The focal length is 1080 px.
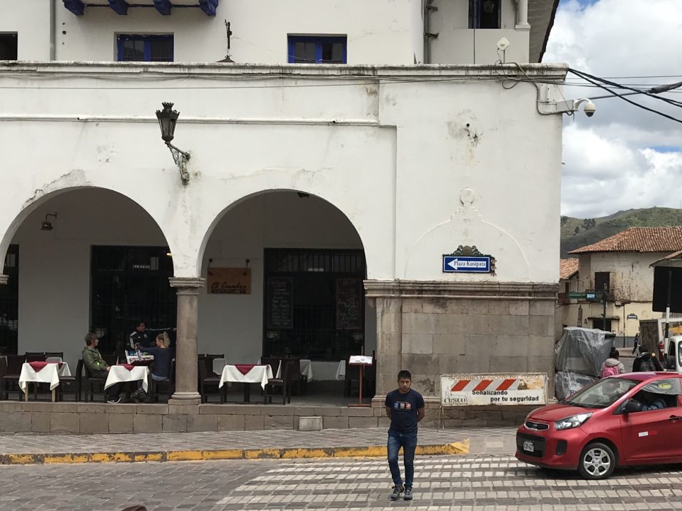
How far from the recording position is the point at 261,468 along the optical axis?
1564cm

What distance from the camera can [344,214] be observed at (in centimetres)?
1987

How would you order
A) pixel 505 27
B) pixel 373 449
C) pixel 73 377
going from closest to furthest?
pixel 373 449 < pixel 73 377 < pixel 505 27

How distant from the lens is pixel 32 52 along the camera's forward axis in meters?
24.3

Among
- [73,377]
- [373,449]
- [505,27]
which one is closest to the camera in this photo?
[373,449]

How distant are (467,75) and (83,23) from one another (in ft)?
31.4

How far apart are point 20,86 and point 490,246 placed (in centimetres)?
878

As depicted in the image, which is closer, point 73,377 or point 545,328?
point 545,328

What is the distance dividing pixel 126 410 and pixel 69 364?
411cm

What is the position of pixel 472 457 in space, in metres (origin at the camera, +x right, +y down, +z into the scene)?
(2.00, 3.08, 16.22)

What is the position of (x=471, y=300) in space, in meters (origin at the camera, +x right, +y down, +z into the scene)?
(2.29, 0.80, 18.85)

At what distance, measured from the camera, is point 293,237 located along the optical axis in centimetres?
2271

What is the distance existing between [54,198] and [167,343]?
4316mm

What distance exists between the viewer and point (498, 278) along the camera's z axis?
18.9m

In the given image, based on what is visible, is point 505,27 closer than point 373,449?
No

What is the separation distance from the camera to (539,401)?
1843 cm

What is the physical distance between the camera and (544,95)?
1894 centimetres

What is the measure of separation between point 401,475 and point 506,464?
2044 mm

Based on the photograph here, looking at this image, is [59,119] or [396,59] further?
[396,59]

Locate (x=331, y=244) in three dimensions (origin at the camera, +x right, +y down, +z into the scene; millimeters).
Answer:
(-185, -227, 22671)

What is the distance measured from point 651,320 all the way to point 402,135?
49.5m

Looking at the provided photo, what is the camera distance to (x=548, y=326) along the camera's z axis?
1883 centimetres

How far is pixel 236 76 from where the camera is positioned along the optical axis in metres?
19.4
